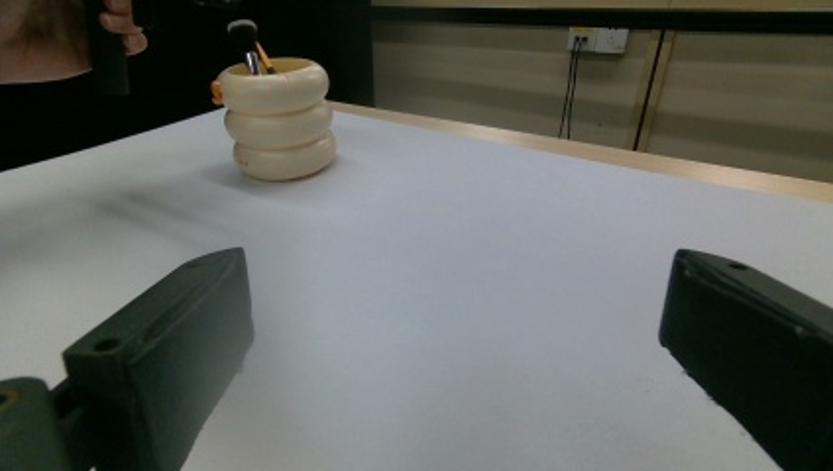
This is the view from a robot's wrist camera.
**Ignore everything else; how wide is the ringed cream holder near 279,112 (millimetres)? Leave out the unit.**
97

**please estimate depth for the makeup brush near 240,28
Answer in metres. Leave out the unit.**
0.392

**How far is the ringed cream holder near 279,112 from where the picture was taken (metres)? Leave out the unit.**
0.374

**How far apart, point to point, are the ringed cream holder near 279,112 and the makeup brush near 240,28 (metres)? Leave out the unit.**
0.096

